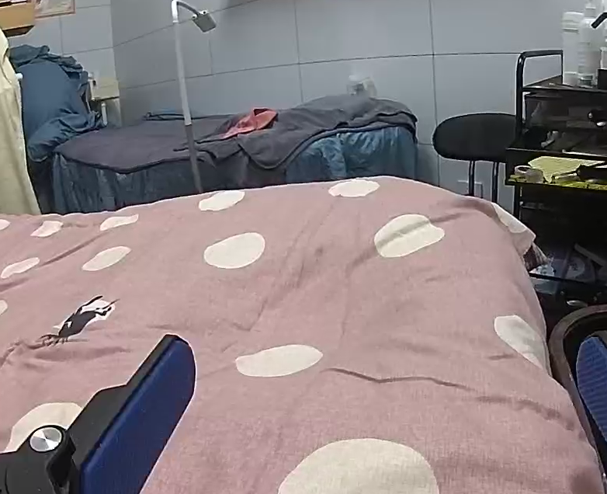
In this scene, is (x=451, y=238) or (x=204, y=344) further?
(x=451, y=238)

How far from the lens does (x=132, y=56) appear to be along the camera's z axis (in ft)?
9.056

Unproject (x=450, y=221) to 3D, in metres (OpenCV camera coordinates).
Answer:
(0.154, -0.026, 0.486)

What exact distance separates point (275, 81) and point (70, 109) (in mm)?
1286

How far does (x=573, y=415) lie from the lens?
9.09 inches

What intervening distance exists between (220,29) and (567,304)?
6.344ft

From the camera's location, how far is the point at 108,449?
78mm

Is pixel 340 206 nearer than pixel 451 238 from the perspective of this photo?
No

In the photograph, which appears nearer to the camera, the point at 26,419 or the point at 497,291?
the point at 26,419

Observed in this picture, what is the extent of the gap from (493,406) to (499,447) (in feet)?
0.109

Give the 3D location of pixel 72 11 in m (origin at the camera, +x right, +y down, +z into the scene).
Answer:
(-1.598, -1.476, 2.619)

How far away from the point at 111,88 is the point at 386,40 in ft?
6.801

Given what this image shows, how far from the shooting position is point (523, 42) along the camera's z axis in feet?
3.867

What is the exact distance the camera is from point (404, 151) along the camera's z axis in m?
1.322

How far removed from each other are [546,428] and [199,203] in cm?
59.7

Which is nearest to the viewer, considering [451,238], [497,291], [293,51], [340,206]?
[497,291]

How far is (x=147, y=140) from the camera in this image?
174.9 cm

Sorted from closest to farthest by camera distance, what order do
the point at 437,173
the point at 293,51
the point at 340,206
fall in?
the point at 340,206 < the point at 437,173 < the point at 293,51

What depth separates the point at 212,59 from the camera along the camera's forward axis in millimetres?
2182

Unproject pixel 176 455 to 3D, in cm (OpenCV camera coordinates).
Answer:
(-7.0, 11.0, 23.1)

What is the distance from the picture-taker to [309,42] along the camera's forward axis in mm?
1734

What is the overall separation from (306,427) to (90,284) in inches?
15.11

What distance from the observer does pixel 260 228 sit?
0.569m
